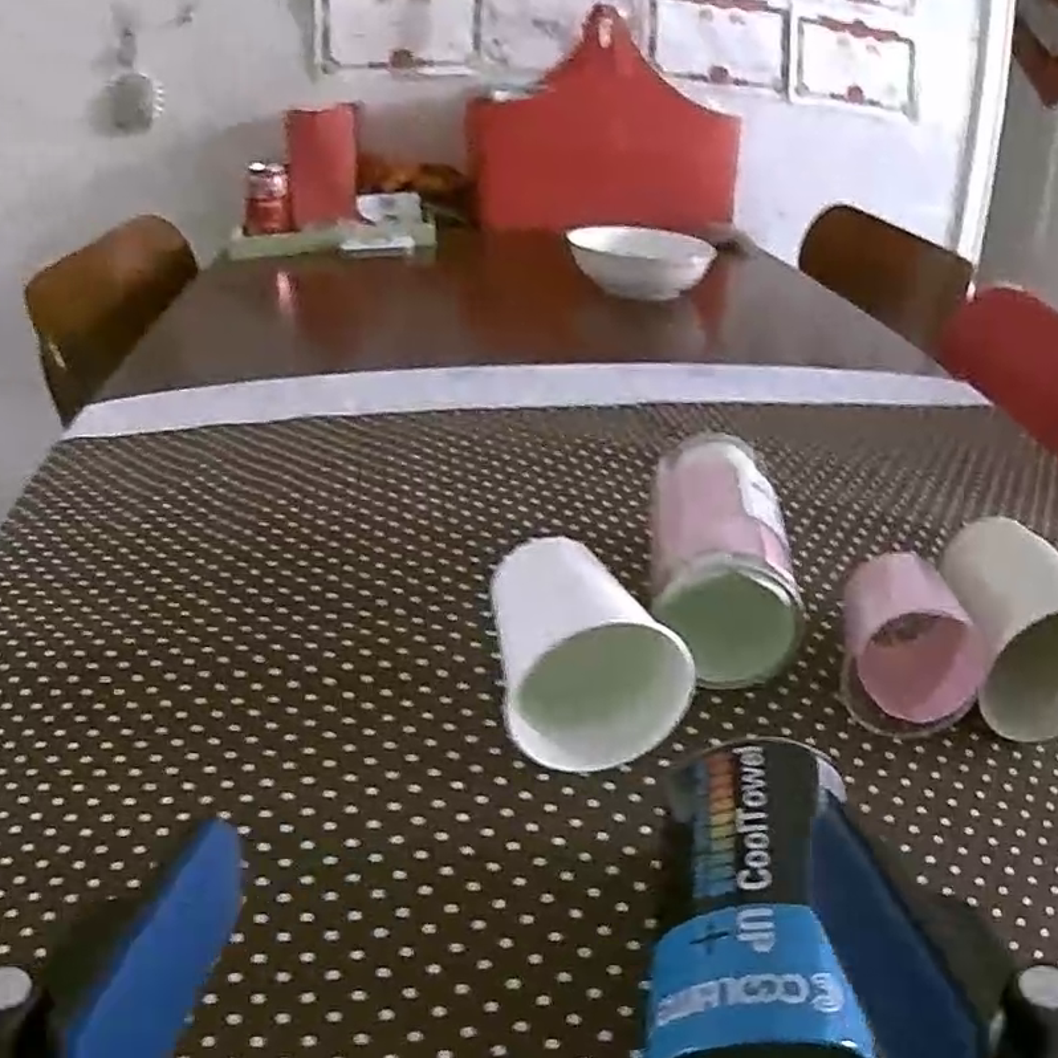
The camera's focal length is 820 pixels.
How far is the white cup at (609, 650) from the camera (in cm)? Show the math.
Actual span ≈ 7.1 cm
Edge pixels: (501, 662), (683, 642)
Span in the image = √((683 − 501)² + (662 − 642)²) = 183 px
Depth = focal length × actual span ÷ span in the image = 820 × 7.1 ÷ 183 = 31.8 cm
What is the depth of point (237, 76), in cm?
109.1
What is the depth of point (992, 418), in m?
0.66
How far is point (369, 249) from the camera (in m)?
1.02
